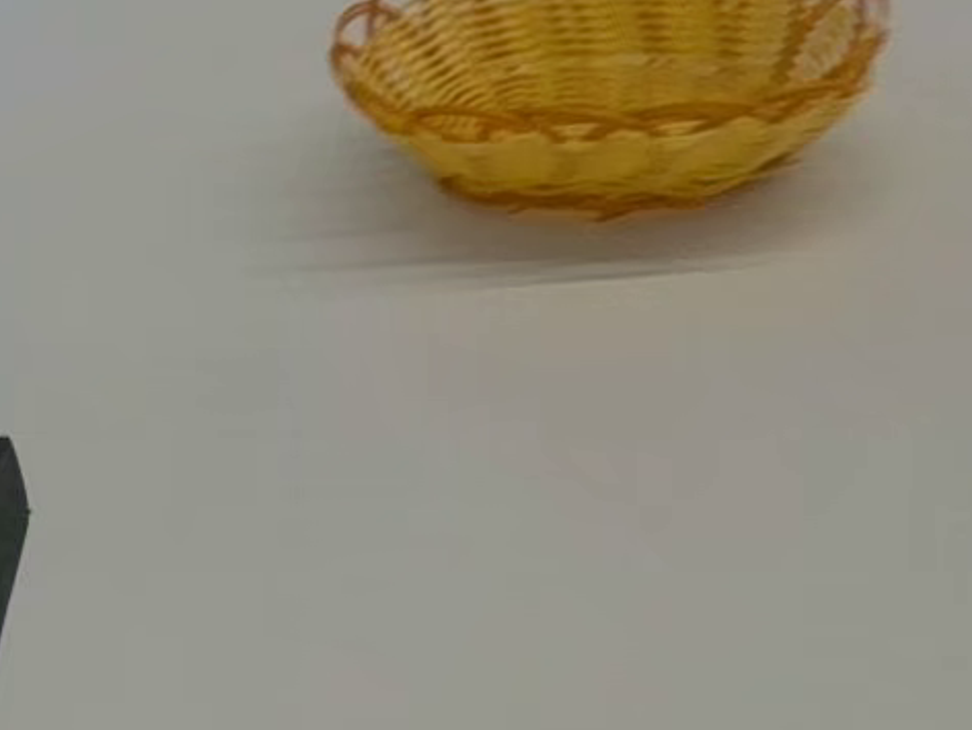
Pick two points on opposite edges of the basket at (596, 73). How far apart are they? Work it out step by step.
Actual size ≈ 17.1 cm
Opposite edges: (339, 83), (877, 55)
Size in pixels = √((877 − 339)² + (83 − 55)²) = 539 px
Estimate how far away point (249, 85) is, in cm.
53.4
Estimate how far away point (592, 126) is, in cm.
40.9
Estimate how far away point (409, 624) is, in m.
0.360
